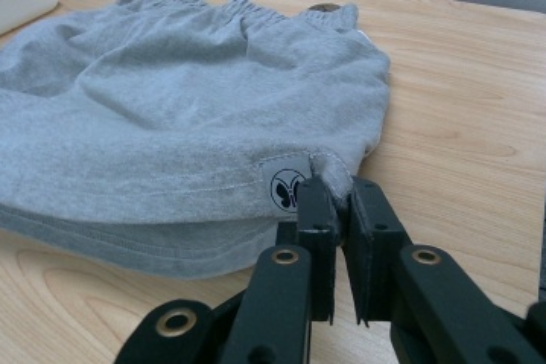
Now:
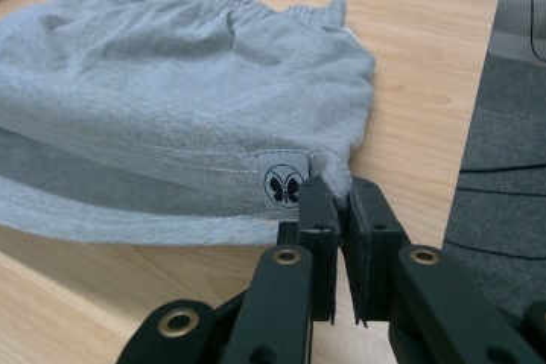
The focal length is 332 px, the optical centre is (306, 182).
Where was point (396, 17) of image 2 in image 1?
[442, 48]
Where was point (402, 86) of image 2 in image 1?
[458, 133]
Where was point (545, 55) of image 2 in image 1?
out of view
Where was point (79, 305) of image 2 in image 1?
out of view
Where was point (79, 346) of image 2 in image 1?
out of view
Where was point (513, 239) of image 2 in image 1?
out of view
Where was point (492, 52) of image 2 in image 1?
hidden
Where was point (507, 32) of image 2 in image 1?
hidden
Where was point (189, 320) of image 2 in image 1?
on the gripper
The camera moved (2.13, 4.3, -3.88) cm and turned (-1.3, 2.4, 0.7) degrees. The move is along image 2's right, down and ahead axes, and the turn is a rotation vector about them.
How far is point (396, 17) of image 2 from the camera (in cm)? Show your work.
In image 1: (442, 48)
Lens distortion: small
With the camera's turn undone = (442, 48) rotated by (1.3, -2.4, -0.7) degrees = (426, 40)
Parallax in x = 426 - 396 = 30 px
Pixels from centre = 426 - 306 = 120 px
Depth = (focal length * move right - pixels from centre * move ahead) / parallax = (332 * 2.13 - 120 * (-3.88)) / 30 = (707.16 - (-465.6)) / 30 = 1172.76 / 30 = 39.1 cm
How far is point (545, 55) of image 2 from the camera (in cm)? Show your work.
In image 1: out of view, so can't triangulate
Depth by eye ≈ 134.2 cm
